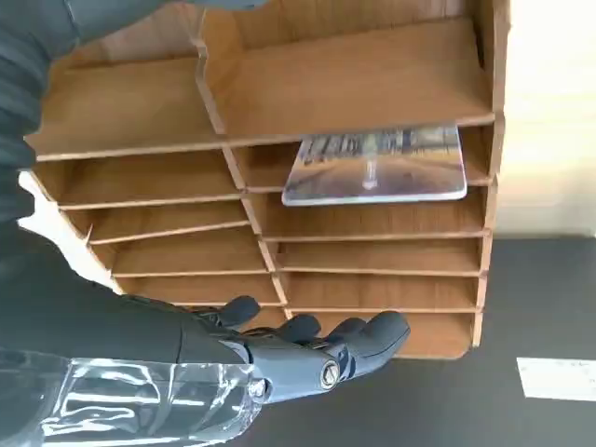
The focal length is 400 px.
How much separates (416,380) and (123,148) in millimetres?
259

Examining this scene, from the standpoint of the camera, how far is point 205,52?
14.7 centimetres

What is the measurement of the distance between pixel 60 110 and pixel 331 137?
138mm

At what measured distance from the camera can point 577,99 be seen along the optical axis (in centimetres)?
22.7

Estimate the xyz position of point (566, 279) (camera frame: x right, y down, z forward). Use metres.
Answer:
(0.230, 0.048, 0.336)

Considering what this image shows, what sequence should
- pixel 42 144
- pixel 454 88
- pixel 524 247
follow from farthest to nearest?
pixel 524 247
pixel 42 144
pixel 454 88

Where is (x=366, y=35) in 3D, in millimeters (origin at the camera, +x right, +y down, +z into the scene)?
(29, -80, 172)

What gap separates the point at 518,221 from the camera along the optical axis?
359 mm

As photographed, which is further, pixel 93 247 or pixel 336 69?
pixel 93 247

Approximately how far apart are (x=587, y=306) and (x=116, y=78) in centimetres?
36.7

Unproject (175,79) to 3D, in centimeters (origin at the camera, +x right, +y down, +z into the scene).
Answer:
(-5.6, -6.6, 18.5)

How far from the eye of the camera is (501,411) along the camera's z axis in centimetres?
27.3

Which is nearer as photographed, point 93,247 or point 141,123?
point 141,123

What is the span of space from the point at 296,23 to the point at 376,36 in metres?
0.04

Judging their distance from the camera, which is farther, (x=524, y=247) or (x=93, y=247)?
(x=524, y=247)

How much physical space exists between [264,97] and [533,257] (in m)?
0.31

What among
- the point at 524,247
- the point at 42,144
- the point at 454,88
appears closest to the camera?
the point at 454,88

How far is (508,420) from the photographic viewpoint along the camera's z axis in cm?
26.7

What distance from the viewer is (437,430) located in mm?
274

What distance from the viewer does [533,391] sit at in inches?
10.88

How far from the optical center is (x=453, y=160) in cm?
12.2

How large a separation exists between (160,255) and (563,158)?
0.907 feet

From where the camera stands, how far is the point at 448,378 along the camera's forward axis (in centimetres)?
29.7
